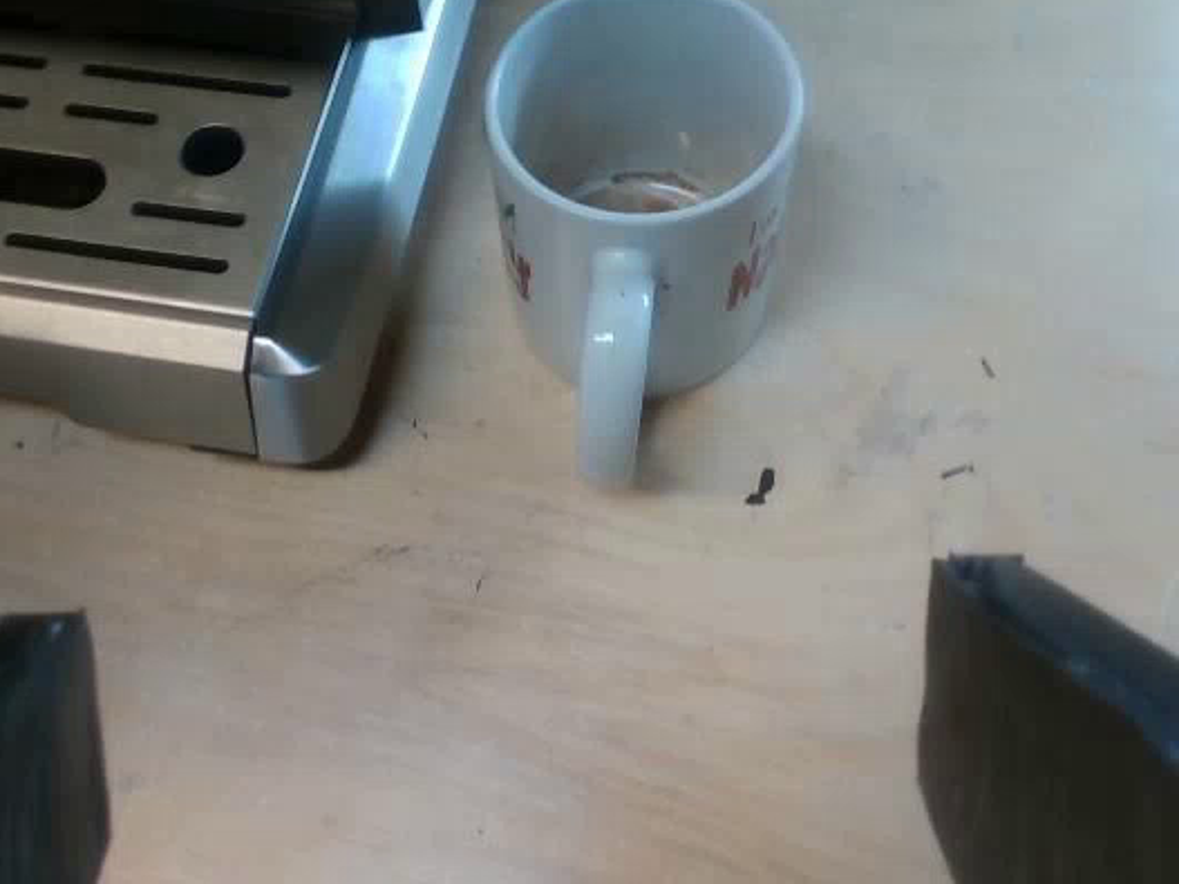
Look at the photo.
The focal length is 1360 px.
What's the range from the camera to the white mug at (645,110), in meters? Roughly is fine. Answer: about 0.41 m
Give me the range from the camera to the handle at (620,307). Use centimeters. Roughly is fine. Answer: about 34 cm
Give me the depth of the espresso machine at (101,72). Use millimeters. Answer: about 426 mm
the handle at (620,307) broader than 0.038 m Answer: nope
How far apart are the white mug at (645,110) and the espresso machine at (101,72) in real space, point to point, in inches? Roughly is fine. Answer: about 7 in
